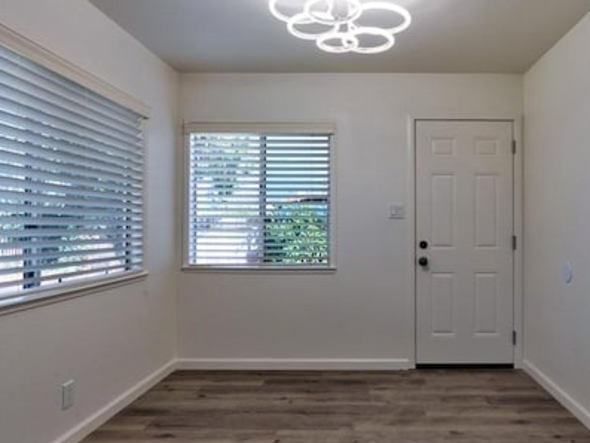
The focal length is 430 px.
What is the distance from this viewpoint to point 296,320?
3453 millimetres

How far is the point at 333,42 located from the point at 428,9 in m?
0.72

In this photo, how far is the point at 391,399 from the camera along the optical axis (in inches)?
108

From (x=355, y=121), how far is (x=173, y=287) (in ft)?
6.52

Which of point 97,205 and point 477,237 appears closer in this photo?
point 97,205

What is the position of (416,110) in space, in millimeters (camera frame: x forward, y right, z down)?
(3409, 993, -882)

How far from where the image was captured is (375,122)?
3448 millimetres

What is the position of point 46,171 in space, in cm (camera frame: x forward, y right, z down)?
(226, -117, -23)

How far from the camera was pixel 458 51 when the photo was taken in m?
2.96

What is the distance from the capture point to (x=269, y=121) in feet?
11.6

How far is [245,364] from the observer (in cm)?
347

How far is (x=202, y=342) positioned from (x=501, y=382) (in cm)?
237

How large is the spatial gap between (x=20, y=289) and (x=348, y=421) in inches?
71.2

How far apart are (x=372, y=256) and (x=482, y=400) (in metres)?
1.35

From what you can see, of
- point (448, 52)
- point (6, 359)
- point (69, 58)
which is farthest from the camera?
point (448, 52)

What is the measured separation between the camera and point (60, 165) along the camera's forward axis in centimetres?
236

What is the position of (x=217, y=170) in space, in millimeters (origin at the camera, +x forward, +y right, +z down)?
(3604, -598, -399)

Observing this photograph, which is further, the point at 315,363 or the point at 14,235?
the point at 315,363

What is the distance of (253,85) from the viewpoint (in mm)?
3578

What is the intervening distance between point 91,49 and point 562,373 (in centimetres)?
347

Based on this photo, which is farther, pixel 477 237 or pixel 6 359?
pixel 477 237

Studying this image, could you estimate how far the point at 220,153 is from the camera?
3.62 m

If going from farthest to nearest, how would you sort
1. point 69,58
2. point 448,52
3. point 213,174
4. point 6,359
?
point 213,174 > point 448,52 > point 69,58 > point 6,359
